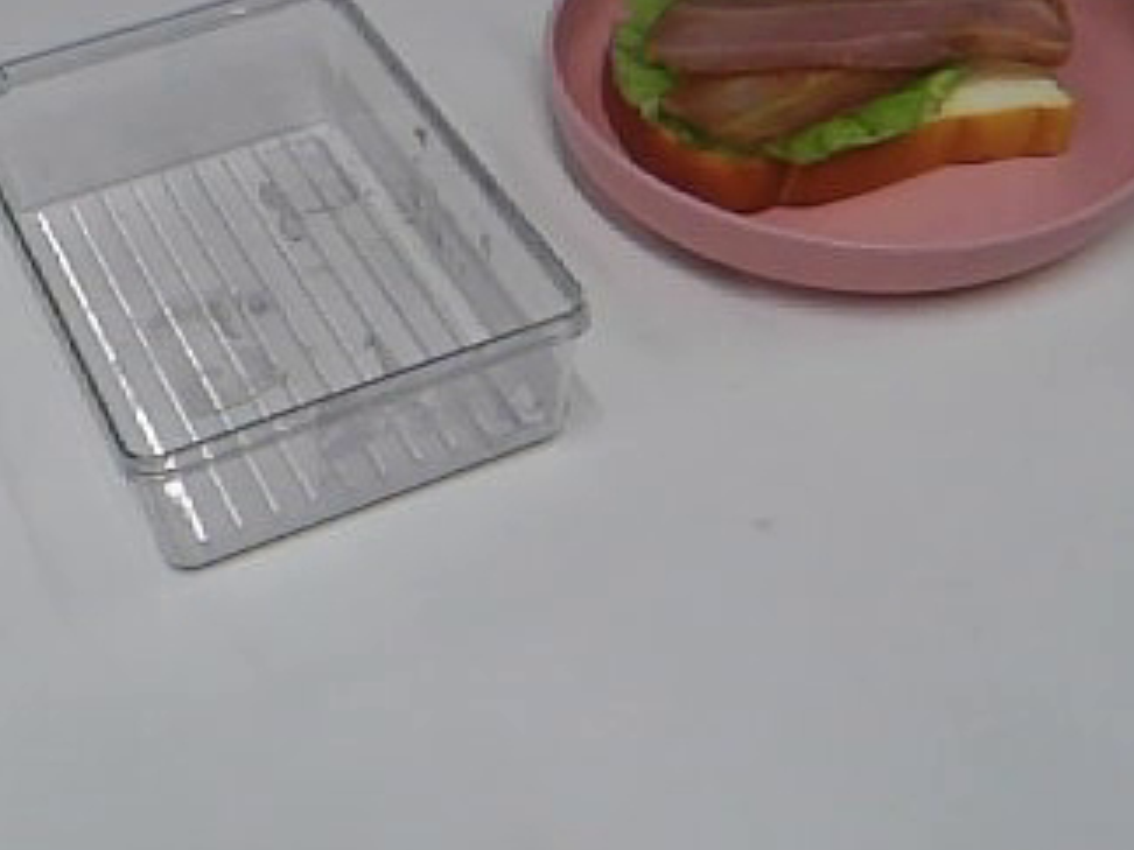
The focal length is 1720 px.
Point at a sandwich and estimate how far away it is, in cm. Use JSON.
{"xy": [810, 75], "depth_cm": 54.6}
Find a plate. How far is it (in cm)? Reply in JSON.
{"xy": [957, 225], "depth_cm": 54.8}
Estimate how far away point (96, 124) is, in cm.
56.9
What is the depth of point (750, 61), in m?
0.543
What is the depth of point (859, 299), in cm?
53.3
